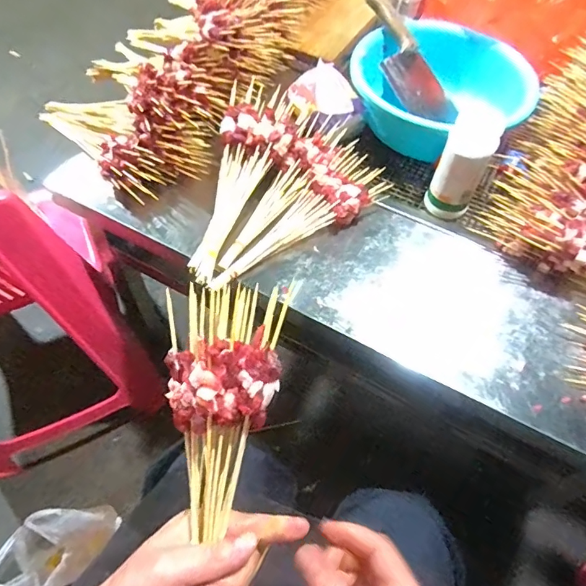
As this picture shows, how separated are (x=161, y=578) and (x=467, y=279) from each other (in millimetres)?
516

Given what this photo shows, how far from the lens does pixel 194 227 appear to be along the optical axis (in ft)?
2.184

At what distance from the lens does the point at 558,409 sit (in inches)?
21.35

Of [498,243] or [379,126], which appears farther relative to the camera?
[379,126]

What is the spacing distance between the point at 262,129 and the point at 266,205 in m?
0.104

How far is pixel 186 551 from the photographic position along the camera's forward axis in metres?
0.323

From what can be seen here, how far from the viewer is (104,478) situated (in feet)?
3.420

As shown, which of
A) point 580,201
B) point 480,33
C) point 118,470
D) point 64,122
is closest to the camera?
point 580,201

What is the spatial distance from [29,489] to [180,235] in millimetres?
736

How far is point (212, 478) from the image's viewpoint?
340mm

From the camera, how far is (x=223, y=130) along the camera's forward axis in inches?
25.75

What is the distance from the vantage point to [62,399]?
119.6 cm

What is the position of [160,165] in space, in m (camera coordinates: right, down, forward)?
(-0.192, -0.185, 0.678)

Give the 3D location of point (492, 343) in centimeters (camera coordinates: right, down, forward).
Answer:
(25.2, 6.4, 58.9)

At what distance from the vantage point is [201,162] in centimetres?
70.9

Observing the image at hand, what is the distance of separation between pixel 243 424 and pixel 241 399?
0.023 metres

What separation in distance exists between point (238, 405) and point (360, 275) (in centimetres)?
36.3

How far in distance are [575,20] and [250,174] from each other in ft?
2.086

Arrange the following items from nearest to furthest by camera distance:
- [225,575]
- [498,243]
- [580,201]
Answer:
1. [225,575]
2. [580,201]
3. [498,243]

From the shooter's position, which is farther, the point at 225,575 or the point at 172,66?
the point at 172,66

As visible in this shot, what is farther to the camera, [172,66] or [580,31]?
[580,31]

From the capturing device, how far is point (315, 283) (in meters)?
0.624

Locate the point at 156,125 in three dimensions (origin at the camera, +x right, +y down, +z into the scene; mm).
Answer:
(-192, -236, 655)
